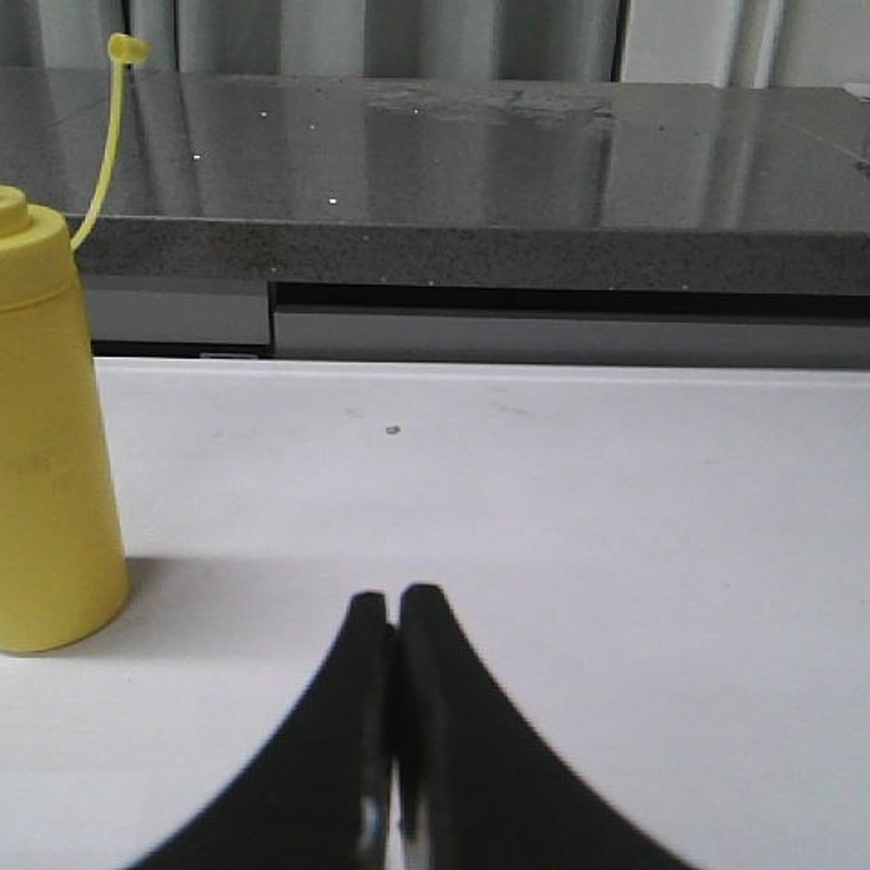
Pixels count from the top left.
the bottle located at (4, 417) observed depth - 11.9 inches
the bottle located at (4, 417) sideways correction - left 5.3 inches
